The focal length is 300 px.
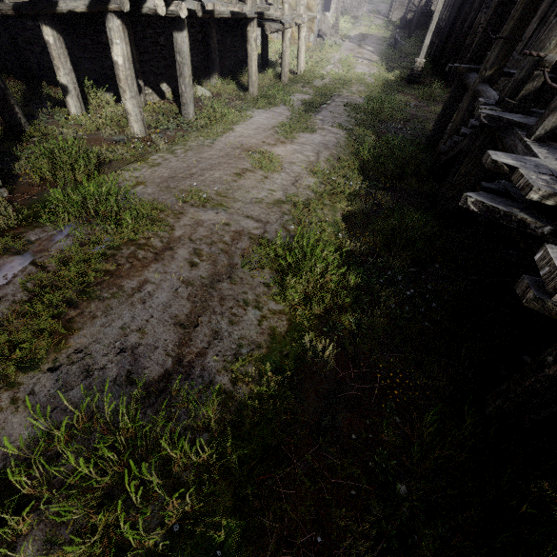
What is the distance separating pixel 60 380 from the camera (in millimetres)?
2722

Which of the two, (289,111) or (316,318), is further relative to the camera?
(289,111)

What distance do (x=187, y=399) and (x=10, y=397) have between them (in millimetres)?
1548

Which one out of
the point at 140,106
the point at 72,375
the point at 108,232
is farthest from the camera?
the point at 140,106

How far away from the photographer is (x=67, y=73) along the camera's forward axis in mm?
8191

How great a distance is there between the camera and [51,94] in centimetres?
1031

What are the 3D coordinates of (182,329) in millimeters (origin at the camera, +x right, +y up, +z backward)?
(-1092, -589, -3441)

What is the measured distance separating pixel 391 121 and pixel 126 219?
1130 centimetres

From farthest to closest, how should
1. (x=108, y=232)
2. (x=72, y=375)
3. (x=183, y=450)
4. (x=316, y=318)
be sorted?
(x=108, y=232) > (x=316, y=318) > (x=72, y=375) > (x=183, y=450)

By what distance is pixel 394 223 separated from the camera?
234 inches

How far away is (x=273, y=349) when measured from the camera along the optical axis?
11.4ft

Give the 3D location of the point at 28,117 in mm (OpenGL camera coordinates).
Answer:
(-6635, 4247, -8168)

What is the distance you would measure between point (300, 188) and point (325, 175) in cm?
102

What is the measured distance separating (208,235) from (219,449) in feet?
10.6

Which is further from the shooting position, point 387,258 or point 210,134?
point 210,134

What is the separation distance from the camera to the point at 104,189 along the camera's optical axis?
16.2ft

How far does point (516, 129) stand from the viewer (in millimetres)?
4535

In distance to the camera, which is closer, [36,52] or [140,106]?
[140,106]

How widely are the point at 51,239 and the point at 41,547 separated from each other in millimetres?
3710

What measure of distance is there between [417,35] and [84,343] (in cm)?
4653

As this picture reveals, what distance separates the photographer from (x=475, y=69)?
321 inches

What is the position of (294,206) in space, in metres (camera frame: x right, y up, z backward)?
(0.31, 1.39, -5.96)

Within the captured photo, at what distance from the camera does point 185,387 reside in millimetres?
2825
